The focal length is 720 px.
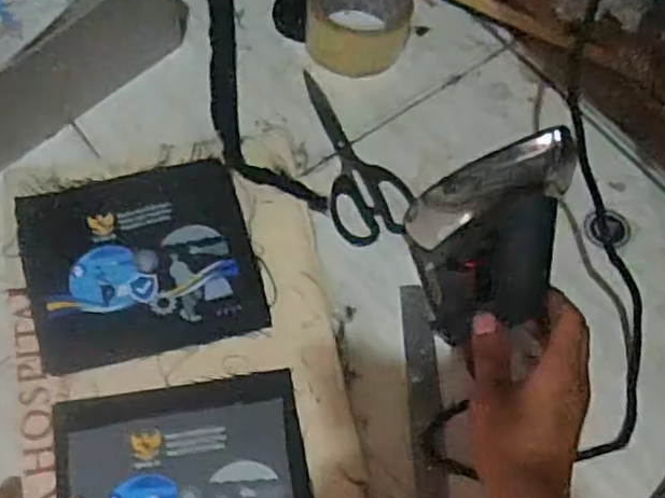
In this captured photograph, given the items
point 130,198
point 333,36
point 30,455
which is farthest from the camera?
point 333,36

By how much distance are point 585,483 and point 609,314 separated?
144mm

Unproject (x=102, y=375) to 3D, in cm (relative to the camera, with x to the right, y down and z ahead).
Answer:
(-17.5, 9.6, 53.1)

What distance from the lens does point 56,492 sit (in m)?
0.49

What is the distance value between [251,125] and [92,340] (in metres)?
0.24

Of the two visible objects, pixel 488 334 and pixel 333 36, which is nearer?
pixel 488 334

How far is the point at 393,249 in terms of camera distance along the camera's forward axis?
2.037ft

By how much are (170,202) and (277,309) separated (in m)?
0.13

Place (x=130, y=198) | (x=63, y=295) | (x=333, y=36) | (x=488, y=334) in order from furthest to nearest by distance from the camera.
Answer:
(x=333, y=36) > (x=130, y=198) > (x=63, y=295) > (x=488, y=334)

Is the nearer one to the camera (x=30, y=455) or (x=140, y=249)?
(x=30, y=455)

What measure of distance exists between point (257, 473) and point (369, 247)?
0.22m

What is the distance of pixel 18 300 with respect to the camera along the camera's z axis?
557 millimetres

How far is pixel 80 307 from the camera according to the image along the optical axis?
551 mm

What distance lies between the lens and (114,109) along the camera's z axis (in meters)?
0.66

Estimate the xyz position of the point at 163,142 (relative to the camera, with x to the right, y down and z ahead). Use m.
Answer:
(-0.151, -0.092, 0.645)

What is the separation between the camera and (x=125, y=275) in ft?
1.87

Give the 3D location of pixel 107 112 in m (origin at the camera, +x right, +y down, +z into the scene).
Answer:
(-0.205, -0.121, 0.659)

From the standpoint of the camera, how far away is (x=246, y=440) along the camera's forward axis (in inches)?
20.21

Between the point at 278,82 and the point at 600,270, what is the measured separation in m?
0.33

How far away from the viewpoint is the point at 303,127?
2.195 ft

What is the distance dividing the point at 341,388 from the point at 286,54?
33.9cm

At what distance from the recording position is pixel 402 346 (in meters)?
0.58

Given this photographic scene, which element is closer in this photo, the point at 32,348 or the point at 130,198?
the point at 32,348
